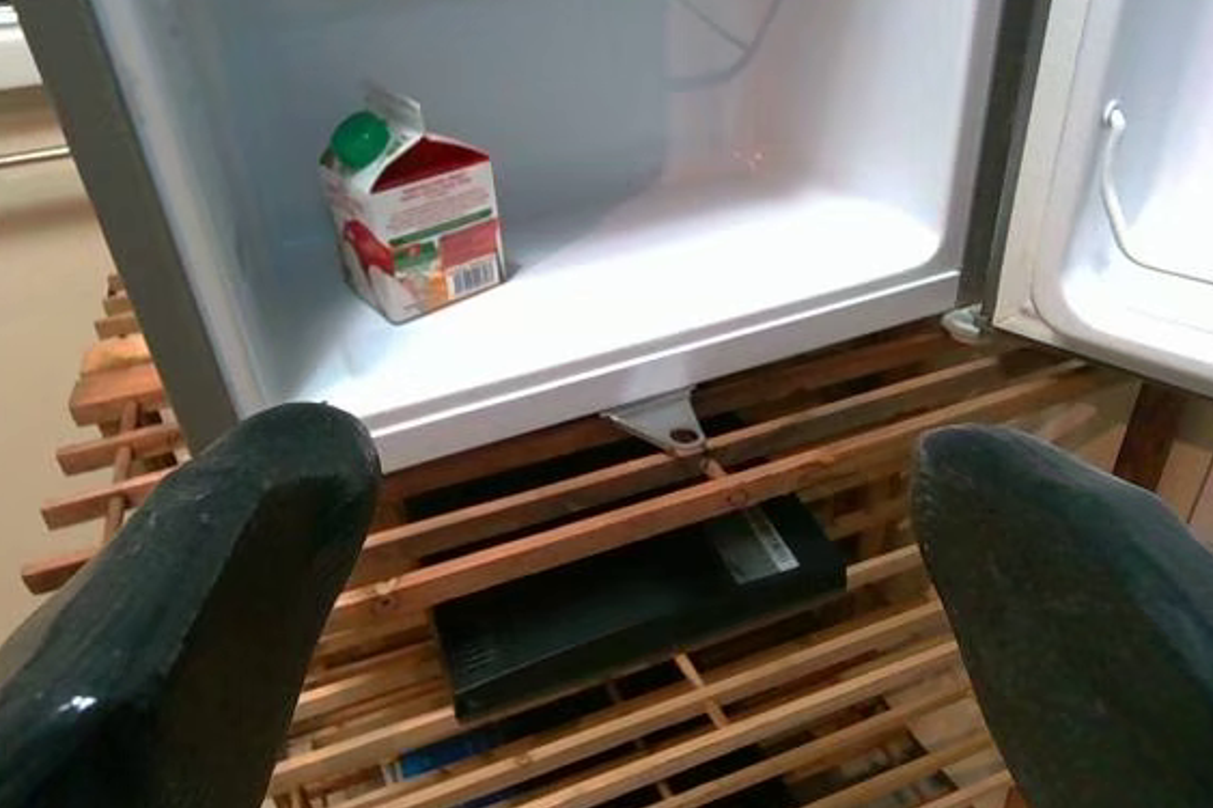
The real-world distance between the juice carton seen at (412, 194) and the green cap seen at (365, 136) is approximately 4cm.
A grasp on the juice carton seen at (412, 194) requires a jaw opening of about 8cm.
